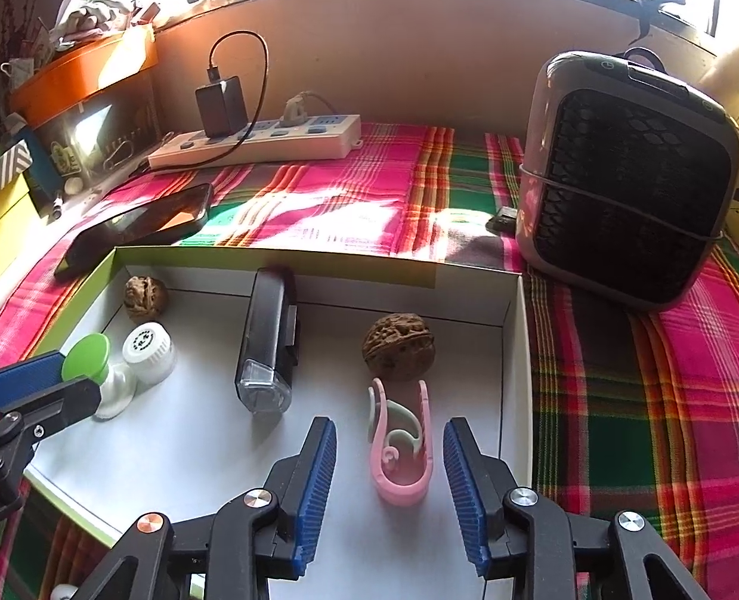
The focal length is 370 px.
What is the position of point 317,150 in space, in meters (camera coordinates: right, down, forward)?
(-0.051, -0.145, 0.334)

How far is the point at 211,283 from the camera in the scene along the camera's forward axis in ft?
0.652

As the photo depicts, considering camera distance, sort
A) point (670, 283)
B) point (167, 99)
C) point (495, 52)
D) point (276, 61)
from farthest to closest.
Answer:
1. point (167, 99)
2. point (276, 61)
3. point (495, 52)
4. point (670, 283)

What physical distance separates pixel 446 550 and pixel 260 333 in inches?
4.36

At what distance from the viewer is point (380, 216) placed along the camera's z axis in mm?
254

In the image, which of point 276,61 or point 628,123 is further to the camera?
point 276,61

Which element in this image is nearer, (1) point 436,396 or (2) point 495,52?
(1) point 436,396

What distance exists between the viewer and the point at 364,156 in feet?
1.115

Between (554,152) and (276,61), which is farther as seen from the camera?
(276,61)

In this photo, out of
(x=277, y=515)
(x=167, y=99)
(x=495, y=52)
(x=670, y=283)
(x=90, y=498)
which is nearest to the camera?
(x=277, y=515)

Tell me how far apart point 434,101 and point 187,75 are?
0.389 metres

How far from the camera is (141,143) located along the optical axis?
479 mm

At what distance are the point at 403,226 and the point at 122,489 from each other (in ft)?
0.739

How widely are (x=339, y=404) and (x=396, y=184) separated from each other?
200 millimetres

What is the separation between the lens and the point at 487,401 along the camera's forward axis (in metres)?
0.146

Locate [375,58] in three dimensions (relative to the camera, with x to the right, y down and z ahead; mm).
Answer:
(4, -308, 393)

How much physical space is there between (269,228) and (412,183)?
0.396 ft

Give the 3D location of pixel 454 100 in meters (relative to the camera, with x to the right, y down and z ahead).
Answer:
(0.102, -0.251, 0.401)

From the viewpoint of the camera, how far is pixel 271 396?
13.6 centimetres

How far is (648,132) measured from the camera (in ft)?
0.384

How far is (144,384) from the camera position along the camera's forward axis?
16.3cm

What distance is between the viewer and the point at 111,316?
0.651 feet

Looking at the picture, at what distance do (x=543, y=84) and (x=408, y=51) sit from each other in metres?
0.306
